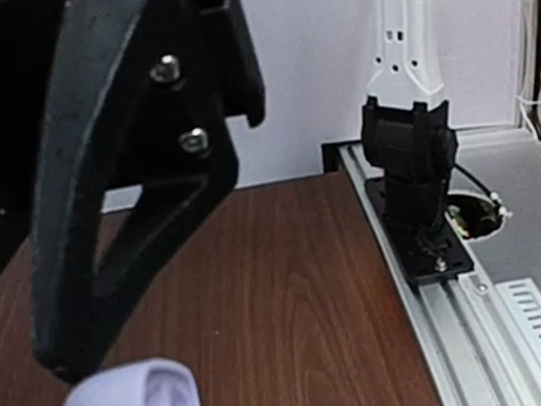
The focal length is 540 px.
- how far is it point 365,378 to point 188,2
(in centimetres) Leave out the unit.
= 36.0
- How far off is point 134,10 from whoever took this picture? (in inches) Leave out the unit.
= 3.6
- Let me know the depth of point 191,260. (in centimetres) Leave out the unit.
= 57.8
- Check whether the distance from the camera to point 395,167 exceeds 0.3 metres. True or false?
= True
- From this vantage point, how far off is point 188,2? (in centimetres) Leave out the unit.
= 10.8
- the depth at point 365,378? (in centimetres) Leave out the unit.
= 40.5
